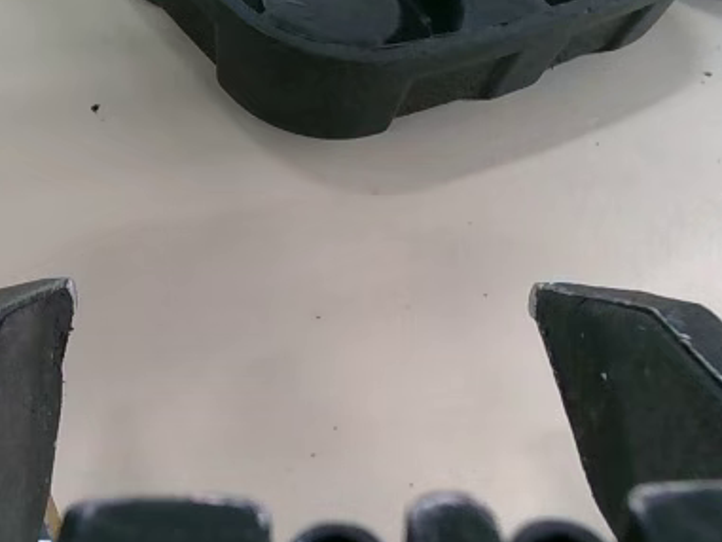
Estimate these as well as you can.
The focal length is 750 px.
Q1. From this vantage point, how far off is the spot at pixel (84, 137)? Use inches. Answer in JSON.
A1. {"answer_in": 6.1}

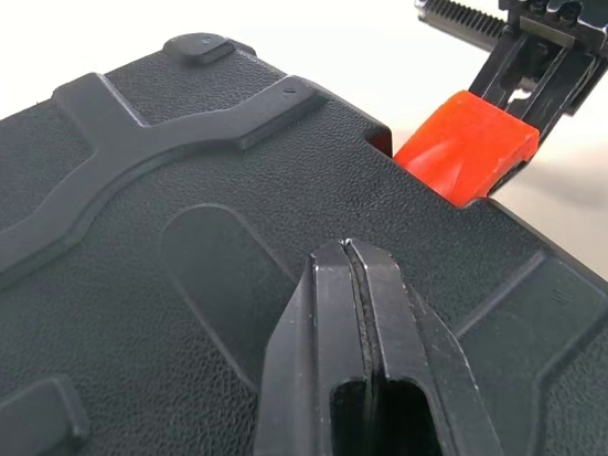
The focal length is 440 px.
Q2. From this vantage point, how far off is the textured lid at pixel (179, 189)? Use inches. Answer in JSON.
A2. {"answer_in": 5.1}

